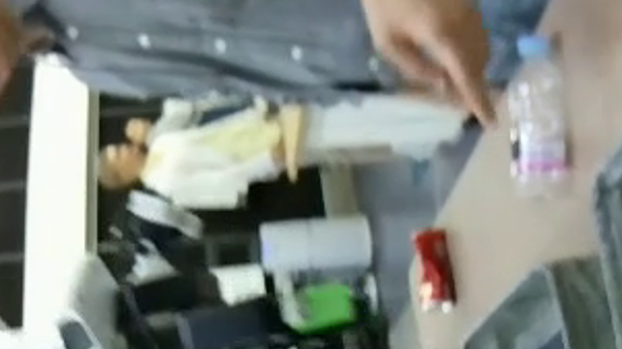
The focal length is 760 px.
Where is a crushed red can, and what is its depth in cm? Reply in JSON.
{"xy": [428, 242], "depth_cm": 117.8}
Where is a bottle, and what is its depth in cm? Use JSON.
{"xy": [536, 98], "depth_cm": 73.0}
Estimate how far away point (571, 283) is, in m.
0.635
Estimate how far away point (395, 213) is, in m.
4.738
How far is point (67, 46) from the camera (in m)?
0.902
